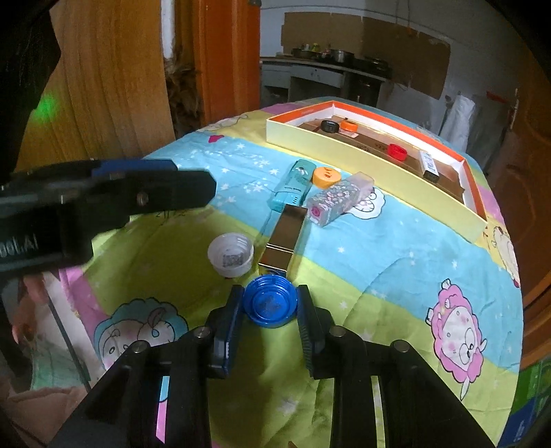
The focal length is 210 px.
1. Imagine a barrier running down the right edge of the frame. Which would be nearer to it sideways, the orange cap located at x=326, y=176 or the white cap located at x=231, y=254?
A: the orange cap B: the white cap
A
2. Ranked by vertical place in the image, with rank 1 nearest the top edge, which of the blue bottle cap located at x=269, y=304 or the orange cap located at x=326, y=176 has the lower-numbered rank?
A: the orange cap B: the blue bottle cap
A
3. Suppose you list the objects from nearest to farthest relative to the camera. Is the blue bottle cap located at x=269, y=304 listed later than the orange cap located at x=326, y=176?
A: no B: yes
A
